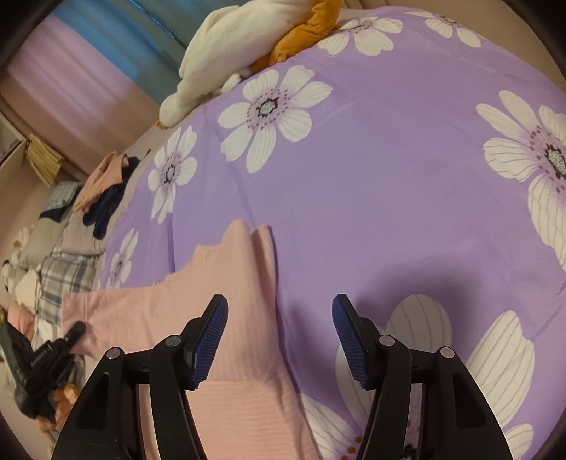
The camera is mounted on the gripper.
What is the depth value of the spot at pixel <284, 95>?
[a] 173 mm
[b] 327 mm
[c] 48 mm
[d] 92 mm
[b]
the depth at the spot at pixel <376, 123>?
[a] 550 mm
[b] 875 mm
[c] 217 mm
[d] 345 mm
[c]
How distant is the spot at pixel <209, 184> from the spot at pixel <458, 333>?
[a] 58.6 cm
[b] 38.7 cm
[b]
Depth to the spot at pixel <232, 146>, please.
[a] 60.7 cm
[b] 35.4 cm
[b]
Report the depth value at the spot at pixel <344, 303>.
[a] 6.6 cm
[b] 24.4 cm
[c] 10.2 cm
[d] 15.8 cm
[c]
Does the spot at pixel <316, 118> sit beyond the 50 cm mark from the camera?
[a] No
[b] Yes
[a]
